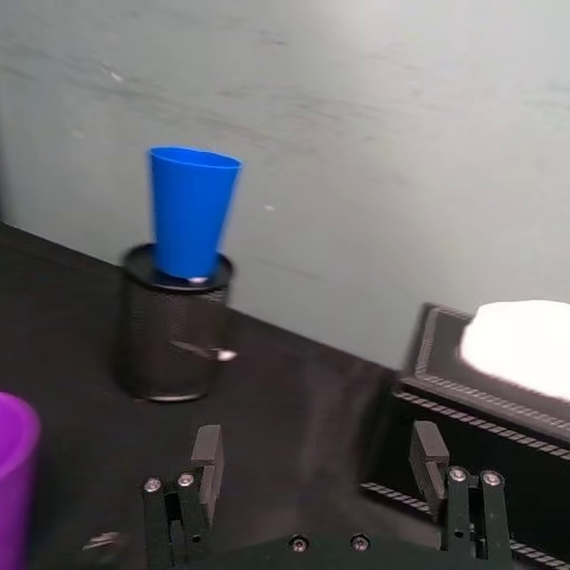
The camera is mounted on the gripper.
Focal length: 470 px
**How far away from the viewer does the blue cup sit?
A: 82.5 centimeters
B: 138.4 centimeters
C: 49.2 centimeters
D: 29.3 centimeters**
D

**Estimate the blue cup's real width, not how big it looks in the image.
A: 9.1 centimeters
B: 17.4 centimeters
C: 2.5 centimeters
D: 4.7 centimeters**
D

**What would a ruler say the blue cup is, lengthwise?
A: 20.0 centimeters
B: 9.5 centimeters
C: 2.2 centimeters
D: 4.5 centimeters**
B

